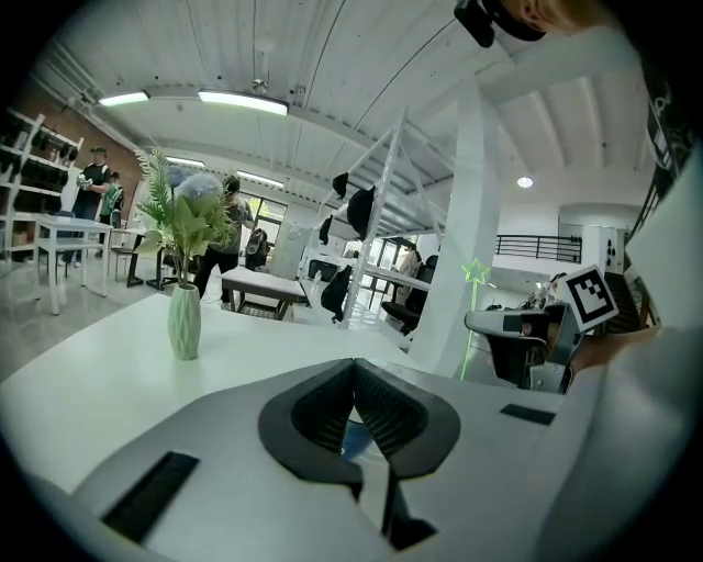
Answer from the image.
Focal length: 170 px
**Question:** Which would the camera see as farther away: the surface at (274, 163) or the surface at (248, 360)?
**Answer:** The surface at (274, 163).

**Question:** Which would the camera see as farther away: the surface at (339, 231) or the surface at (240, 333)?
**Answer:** The surface at (339, 231).

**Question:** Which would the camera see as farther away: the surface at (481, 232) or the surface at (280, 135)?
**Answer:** The surface at (280, 135).

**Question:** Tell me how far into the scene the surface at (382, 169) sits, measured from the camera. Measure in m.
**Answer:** 1.4 meters.

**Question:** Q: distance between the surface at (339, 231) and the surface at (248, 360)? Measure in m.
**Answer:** 2.4 meters.

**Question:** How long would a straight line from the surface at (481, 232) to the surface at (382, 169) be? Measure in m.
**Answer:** 1.1 meters.

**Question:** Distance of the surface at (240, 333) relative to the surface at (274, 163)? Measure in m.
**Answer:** 4.7 meters.

